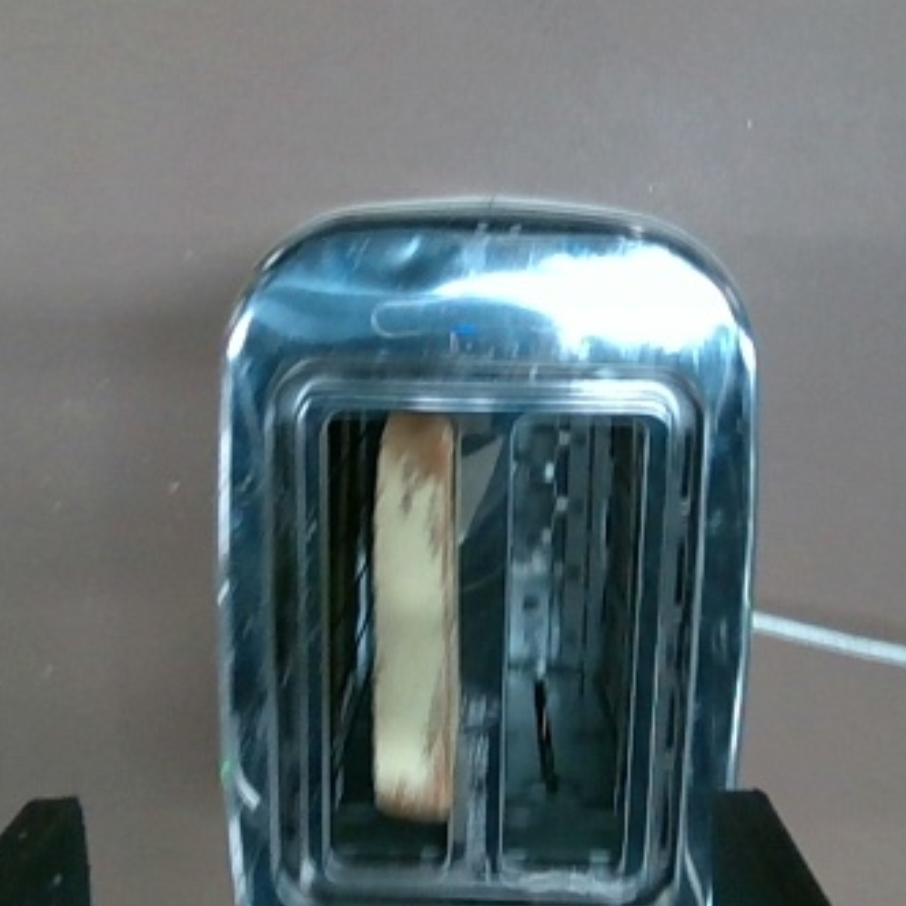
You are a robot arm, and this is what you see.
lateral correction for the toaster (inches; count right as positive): 0.7
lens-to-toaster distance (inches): 12.0
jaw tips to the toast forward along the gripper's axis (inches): 4.8
